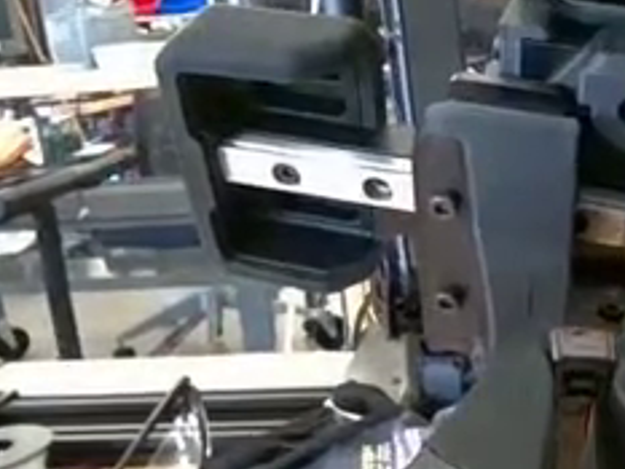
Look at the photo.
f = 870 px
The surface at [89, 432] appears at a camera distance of 0.618 m.
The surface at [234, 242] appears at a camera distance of 0.193 m.
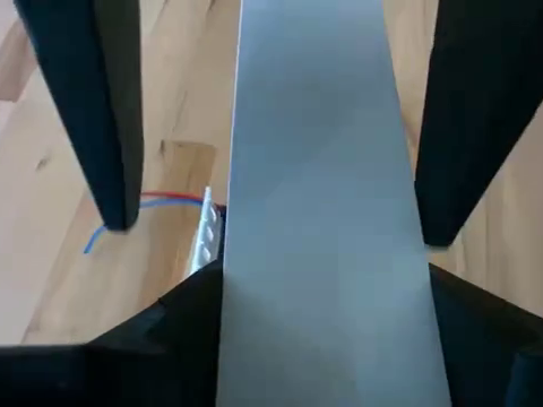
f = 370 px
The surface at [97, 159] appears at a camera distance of 0.087 m.
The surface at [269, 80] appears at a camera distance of 0.116 m.
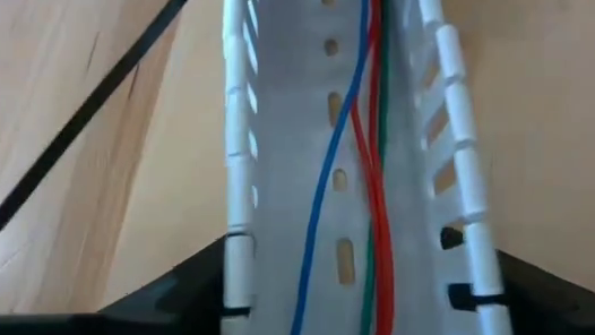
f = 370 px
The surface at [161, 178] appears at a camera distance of 0.130 m.
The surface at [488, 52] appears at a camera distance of 0.132 m.
